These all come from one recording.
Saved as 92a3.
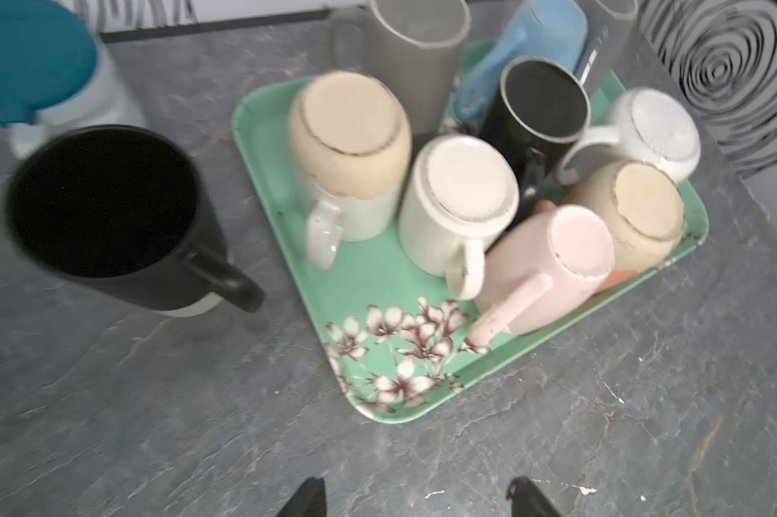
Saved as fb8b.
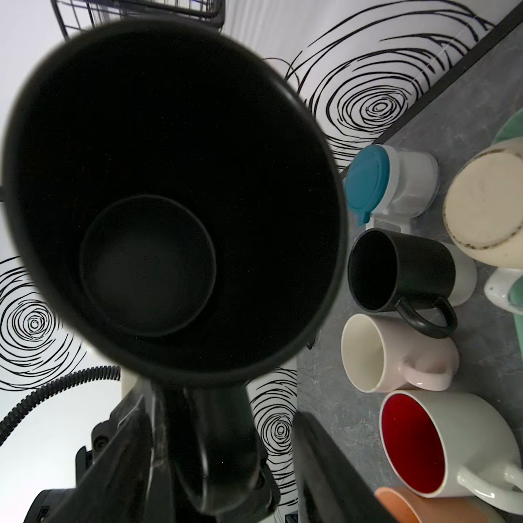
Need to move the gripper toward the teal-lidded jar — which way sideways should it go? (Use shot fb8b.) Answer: right
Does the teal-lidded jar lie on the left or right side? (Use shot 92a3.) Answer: left
